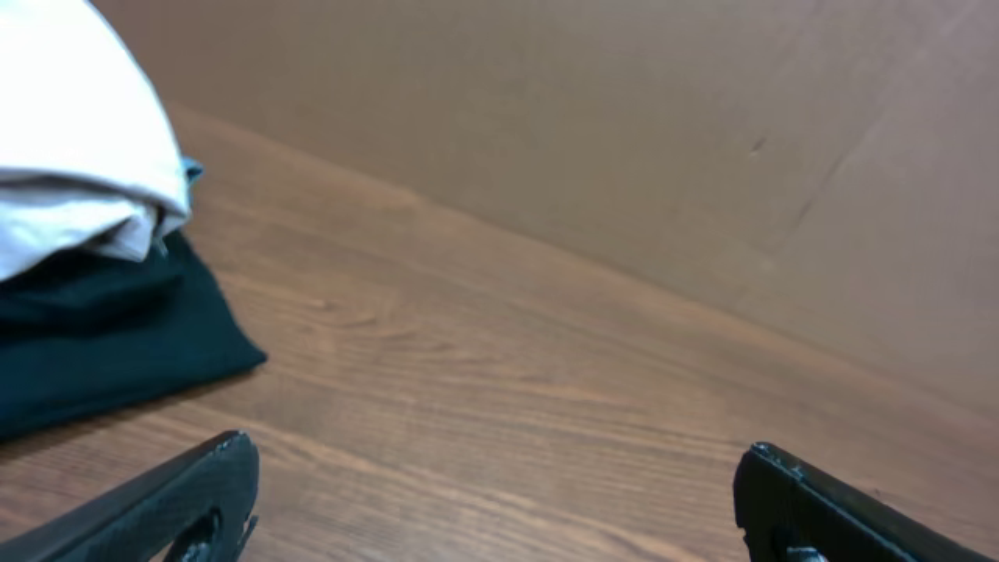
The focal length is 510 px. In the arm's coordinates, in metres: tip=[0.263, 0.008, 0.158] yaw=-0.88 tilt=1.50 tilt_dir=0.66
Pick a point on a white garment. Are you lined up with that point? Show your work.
White garment: at (91, 169)
Spot straight below the gripper: below the image
Error right in the image: about -0.166 m
Error up in the image: about 0.145 m
Image right, in the arm's axes = (cos(yaw), sin(yaw)) = (cos(-0.88), sin(-0.88)) = (0.637, -0.771)
Image up, in the arm's axes = (-sin(yaw), cos(yaw)) = (0.771, 0.637)
Move = error right * image right + error up * image up = -0.166 * (0.637, -0.771) + 0.145 * (0.771, 0.637) = (0.006, 0.220) m
Target = tip + move = (0.263, 0.008) + (0.006, 0.220) = (0.269, 0.228) m
Length of the move = sqrt(0.006^2 + 0.220^2) = 0.220 m
Lined up (within 0.02 m)? 0.220 >= 0.02, so no
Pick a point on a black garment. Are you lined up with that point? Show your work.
Black garment: at (119, 333)
Spot straight below the gripper: below the image
Error right in the image: about -0.146 m
Error up in the image: about 0.135 m
Image right, in the arm's axes = (cos(yaw), sin(yaw)) = (cos(-0.88), sin(-0.88)) = (0.637, -0.771)
Image up, in the arm's axes = (-sin(yaw), cos(yaw)) = (0.771, 0.637)
Move = error right * image right + error up * image up = -0.146 * (0.637, -0.771) + 0.135 * (0.771, 0.637) = (0.011, 0.199) m
Target = tip + move = (0.263, 0.008) + (0.011, 0.199) = (0.274, 0.207) m
Length of the move = sqrt(0.011^2 + 0.199^2) = 0.199 m
Lined up (within 0.02 m)? 0.199 >= 0.02, so no
